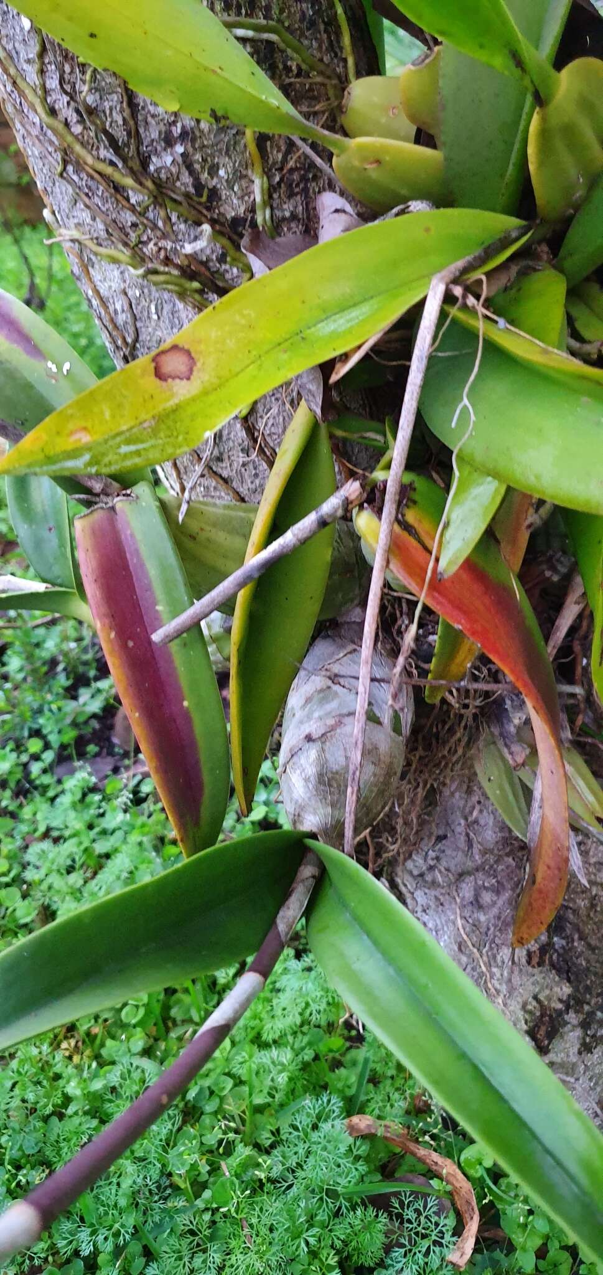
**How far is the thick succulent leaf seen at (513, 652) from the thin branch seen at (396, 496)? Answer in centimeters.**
8.9

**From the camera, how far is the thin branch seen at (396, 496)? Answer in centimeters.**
35.3

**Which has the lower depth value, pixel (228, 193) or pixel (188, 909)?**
pixel (188, 909)

